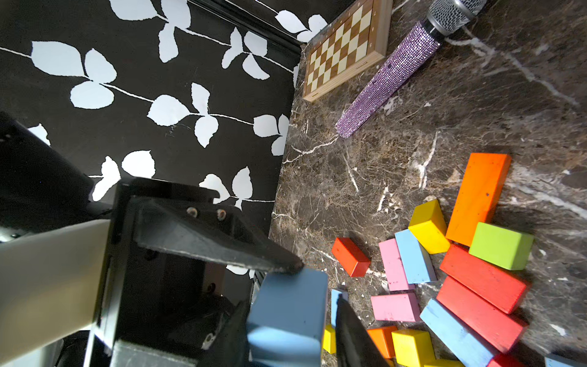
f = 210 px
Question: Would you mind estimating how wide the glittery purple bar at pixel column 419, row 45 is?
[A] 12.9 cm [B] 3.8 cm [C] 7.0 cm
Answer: B

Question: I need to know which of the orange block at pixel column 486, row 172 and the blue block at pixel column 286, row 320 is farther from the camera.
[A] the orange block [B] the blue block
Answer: A

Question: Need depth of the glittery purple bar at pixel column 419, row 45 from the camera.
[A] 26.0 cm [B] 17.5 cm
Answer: A

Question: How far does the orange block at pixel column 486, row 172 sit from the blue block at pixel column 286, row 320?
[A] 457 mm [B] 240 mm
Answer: B

